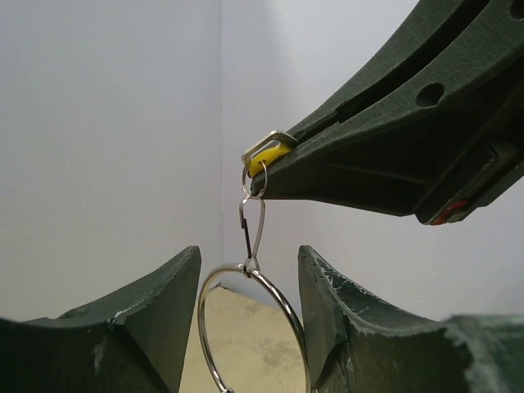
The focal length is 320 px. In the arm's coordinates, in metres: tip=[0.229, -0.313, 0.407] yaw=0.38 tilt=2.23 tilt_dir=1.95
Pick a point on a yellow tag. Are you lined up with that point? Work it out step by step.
Yellow tag: pixel (270, 155)
Where the gripper would land if lowered straight down: (248, 252)
Error right in the image ≈ 0.009 m
Error up in the image ≈ -0.004 m
Image right, in the arm's axes = (cos(yaw), sin(yaw)) = (cos(0.38), sin(0.38)) = (0.929, 0.371)
Image up, in the arm's axes = (-sin(yaw), cos(yaw)) = (-0.371, 0.929)
Move = error right · image right + error up · image up = 0.009 · (0.929, 0.371) + (-0.004) · (-0.371, 0.929) = (0.010, 0.000) m
Target = tip + move = (0.229, -0.313) + (0.010, 0.000) = (0.239, -0.313) m
Distance to move = √(0.010² + 0.000²) = 0.010 m
Lined up (within 0.02 m)? 0.010 < 0.02, so yes
